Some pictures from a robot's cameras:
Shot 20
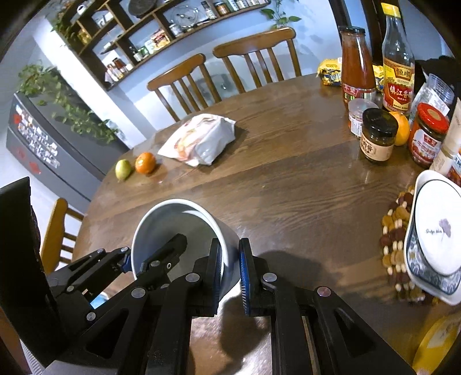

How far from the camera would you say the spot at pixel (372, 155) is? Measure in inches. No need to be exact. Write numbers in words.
seven inches
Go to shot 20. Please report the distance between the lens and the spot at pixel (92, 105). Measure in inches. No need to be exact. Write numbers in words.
thirty-eight inches
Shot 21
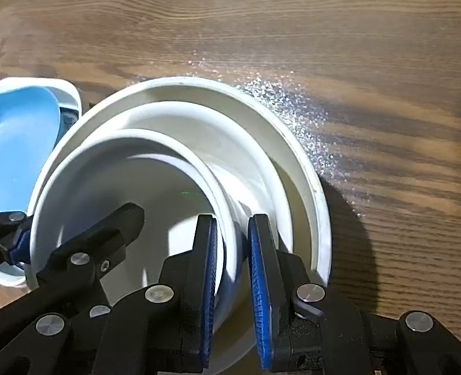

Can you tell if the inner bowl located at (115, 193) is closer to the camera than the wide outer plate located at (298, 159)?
nope
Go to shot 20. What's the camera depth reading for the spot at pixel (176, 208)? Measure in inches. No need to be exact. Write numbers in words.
five inches
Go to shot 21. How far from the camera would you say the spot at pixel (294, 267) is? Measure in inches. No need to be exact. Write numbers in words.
four inches
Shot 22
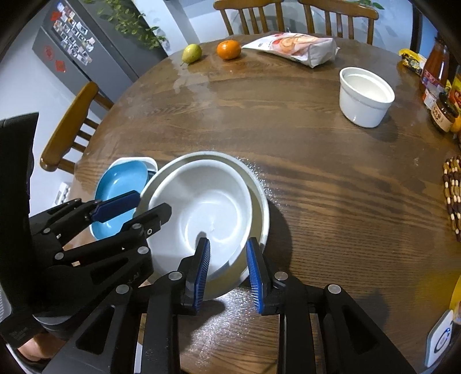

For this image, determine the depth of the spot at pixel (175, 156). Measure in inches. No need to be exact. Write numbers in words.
ten inches
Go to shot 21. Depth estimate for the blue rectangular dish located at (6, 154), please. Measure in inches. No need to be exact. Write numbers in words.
nine inches
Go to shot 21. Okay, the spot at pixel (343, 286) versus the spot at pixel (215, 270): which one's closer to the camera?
the spot at pixel (215, 270)
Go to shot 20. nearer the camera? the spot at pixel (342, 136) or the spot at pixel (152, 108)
the spot at pixel (342, 136)
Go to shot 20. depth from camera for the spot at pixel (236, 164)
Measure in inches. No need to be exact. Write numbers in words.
thirteen inches
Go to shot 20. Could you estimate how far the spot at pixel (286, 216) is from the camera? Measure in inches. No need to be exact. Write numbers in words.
nine inches
